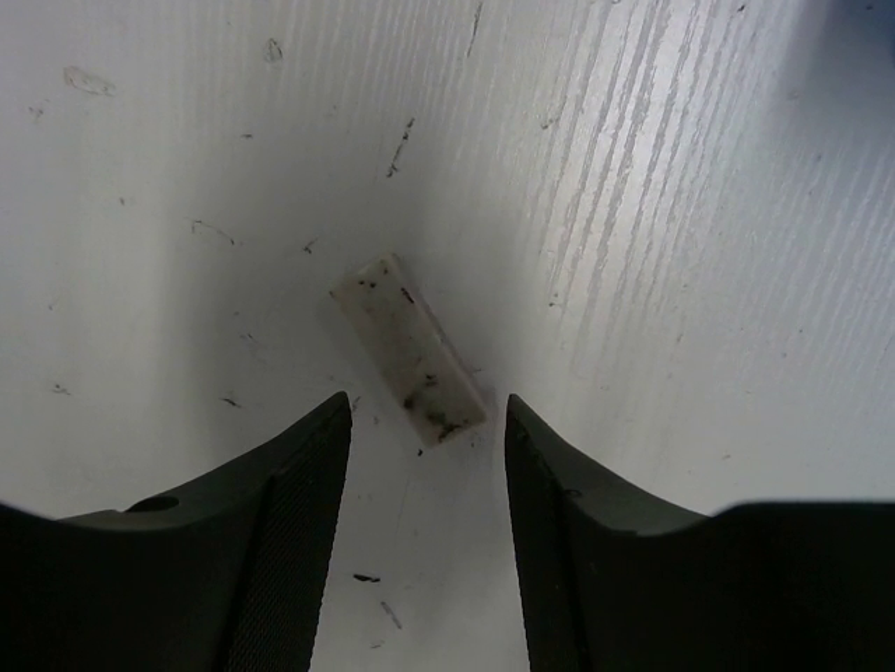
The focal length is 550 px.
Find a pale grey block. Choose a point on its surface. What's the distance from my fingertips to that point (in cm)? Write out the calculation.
Where the fingertips would meet: at (424, 405), depth ≈ 14.9 cm
Pale grey block: at (411, 347), depth ≈ 14.8 cm
Ahead = object depth − fingertip depth = 14.8 − 14.9 = -0.1 cm
Right of the fingertips ≈ -0.3 cm
Down from the fingertips ≈ -1.6 cm
Straight-line distance = √(ahead² + right² + down²) = √((-0.1)² + (-0.3)² + (-1.6)²) = 1.6 cm
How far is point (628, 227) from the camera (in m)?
0.146
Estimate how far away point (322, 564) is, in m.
0.118
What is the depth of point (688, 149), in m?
0.139
